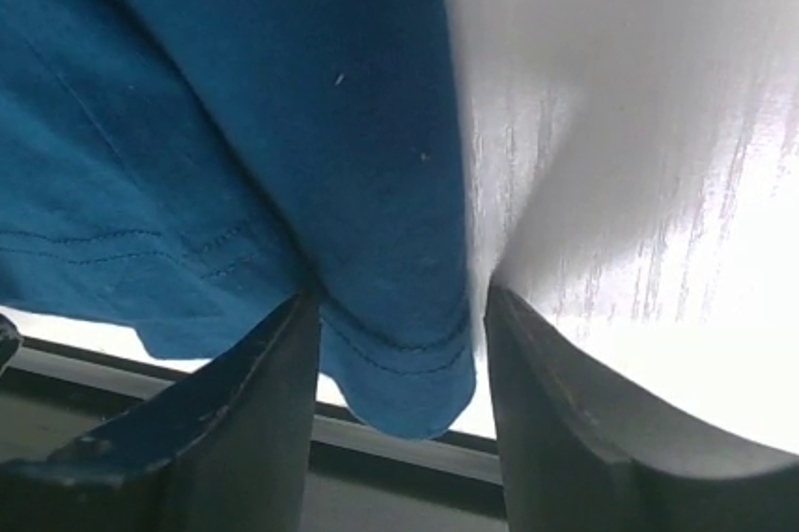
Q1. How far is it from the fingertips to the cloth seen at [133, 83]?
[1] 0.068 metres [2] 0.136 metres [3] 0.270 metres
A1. 1

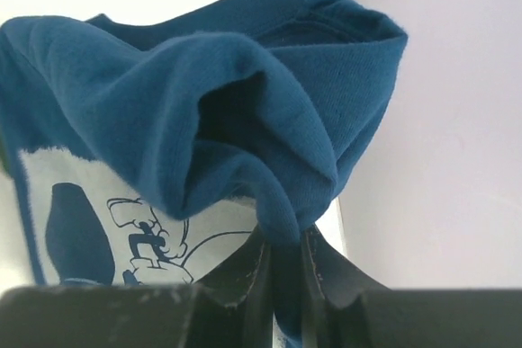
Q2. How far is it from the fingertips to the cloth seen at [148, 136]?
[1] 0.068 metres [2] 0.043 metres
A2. 1

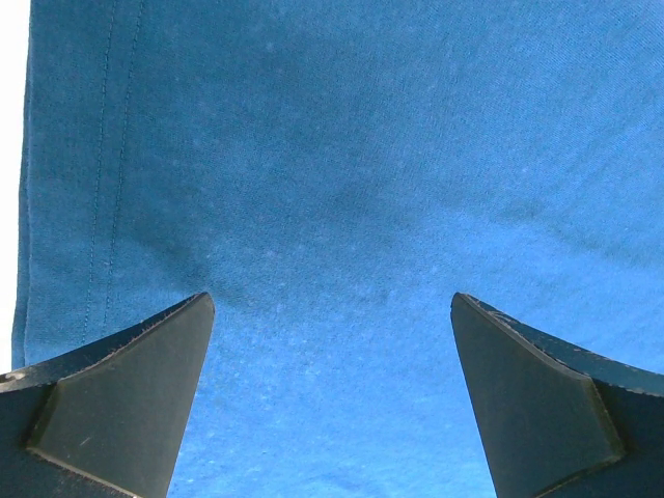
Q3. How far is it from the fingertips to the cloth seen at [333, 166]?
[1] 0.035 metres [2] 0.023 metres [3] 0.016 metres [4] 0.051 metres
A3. 4

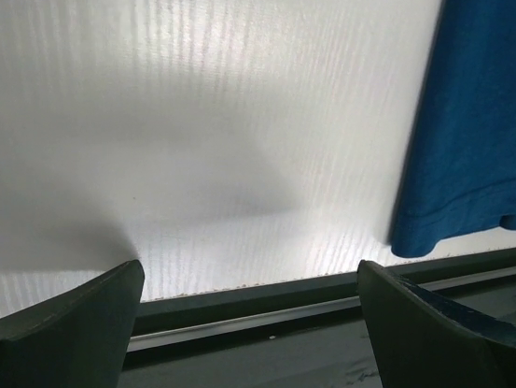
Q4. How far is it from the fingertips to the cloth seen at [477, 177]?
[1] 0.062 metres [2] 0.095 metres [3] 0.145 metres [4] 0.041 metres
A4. 3

